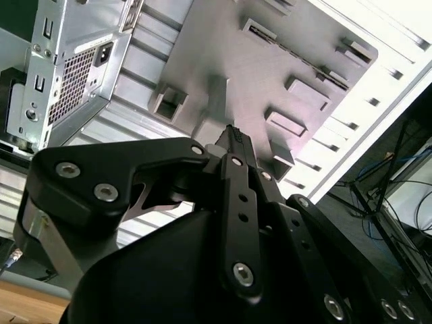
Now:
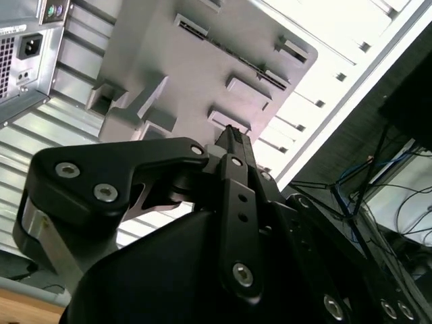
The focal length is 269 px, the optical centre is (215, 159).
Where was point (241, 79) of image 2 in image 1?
[302, 80]
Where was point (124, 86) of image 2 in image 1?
[185, 90]
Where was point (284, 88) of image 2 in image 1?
[347, 88]
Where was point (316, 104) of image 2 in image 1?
[371, 102]
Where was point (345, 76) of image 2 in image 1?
[402, 75]
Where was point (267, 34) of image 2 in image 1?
[330, 35]
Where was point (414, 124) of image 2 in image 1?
out of view
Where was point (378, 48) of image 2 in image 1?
out of view
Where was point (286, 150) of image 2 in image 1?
[338, 148]
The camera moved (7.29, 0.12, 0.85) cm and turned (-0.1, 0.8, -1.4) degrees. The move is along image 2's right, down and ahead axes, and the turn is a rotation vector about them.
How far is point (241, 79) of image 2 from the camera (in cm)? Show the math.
Match in image 1: (302, 80)
Lens distortion: small
Without the rotation = (302, 80) rotated by (0.1, -0.8, 1.4) degrees = (300, 82)
Disparity in x = 300 - 241 = 59 px
Pixels from centre = 300 - 215 = 85 px
Depth = (focal length * move right - pixels from centre * move ahead) / disparity = (269 * 7.29 - 85 * 0.85) / 59 = (1961.01 - 72.25) / 59 = 1888.76 / 59 = 32.0 cm
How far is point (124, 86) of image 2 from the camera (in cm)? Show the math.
Match in image 1: (185, 90)
Lens distortion: small
Without the rotation = (185, 90) rotated by (0.1, -0.8, 1.4) degrees = (183, 89)
Disparity in x = 183 - 124 = 59 px
Pixels from centre = 183 - 215 = -32 px
Depth = (focal length * move right - pixels from centre * move ahead) / disparity = (269 * 7.29 - (-32) * 0.85) / 59 = (1961.01 - (-27.2)) / 59 = 1988.21 / 59 = 33.7 cm
